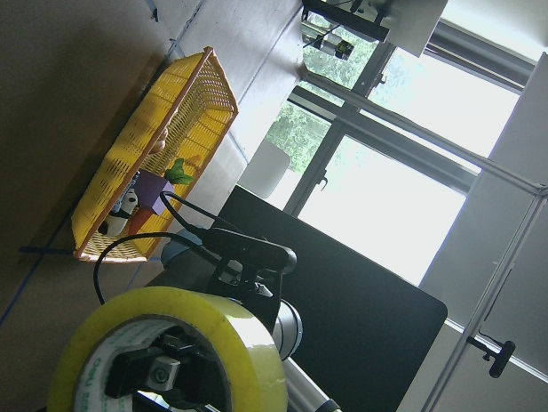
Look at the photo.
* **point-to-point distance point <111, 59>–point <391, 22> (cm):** 101.9
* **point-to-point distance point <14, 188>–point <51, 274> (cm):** 23.5
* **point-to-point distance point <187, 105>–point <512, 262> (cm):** 114.3
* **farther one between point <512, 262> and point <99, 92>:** point <512, 262>
